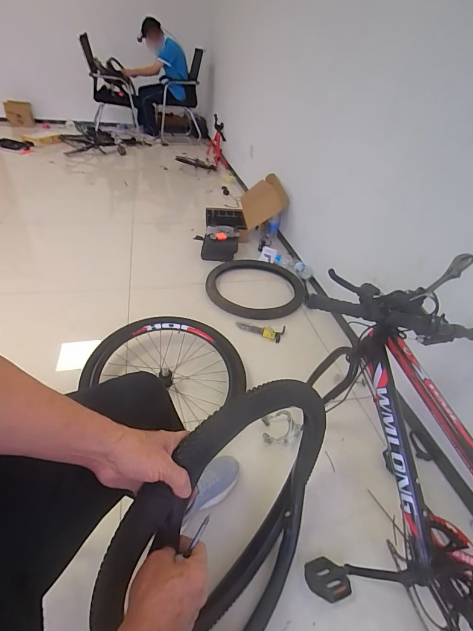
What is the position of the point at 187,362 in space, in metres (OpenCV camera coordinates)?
(-0.172, 0.166, 1.192)

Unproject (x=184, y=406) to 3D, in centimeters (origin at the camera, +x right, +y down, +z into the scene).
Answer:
(-16.6, 29.1, 106.8)

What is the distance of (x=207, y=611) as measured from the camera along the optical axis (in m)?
0.65

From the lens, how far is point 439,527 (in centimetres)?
70.4

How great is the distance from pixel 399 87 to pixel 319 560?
1.34 m

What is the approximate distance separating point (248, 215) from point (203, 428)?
6.205 feet

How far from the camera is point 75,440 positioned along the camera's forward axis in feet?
1.24

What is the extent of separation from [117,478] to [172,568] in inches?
4.72

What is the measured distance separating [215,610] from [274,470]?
1.193 ft

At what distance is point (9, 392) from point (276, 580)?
0.68m

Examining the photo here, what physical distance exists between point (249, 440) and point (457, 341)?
0.66m

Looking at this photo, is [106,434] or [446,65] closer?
[106,434]

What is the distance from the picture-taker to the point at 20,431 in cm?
33.6

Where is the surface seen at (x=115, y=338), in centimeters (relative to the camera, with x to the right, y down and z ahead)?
(-42.4, 8.1, 117.8)

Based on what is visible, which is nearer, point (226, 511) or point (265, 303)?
point (226, 511)

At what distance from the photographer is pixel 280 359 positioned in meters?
1.32

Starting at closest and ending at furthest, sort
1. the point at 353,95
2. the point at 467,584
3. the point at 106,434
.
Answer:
the point at 106,434 < the point at 467,584 < the point at 353,95

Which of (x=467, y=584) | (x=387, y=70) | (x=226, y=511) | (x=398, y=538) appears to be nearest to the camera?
(x=467, y=584)

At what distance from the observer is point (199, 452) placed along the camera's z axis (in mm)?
477

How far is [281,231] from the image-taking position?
79.53 inches

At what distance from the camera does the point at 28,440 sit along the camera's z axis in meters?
0.35

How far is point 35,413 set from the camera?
1.125 ft

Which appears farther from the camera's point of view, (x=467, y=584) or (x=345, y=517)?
(x=345, y=517)
